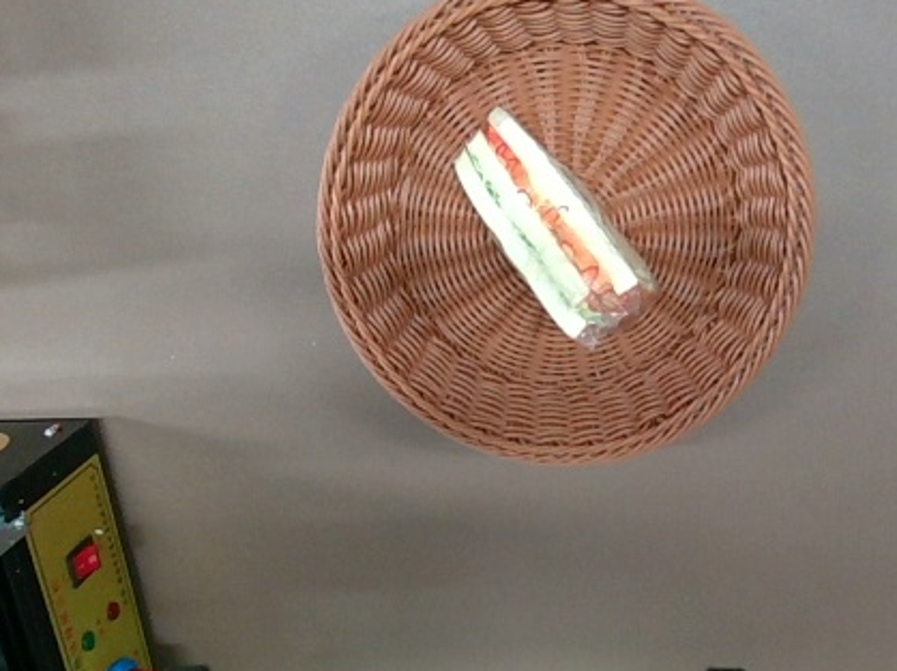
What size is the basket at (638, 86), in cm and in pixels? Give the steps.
Real span ≈ 29.1 cm
Opposite edges: (389, 391), (741, 39)
Apparent span = √((741 - 389)² + (391 - 39)²) = 498 px
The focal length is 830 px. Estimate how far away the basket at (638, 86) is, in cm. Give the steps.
Depth = focal length · real span / apparent span = 830 · 29.1 / 498 = 48.5 cm
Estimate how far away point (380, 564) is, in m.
0.65
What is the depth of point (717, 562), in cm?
63.6
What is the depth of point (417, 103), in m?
0.50
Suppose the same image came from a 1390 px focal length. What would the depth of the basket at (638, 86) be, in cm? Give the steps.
Depth = focal length · real span / apparent span = 1390 · 29.1 / 498 = 81.2 cm
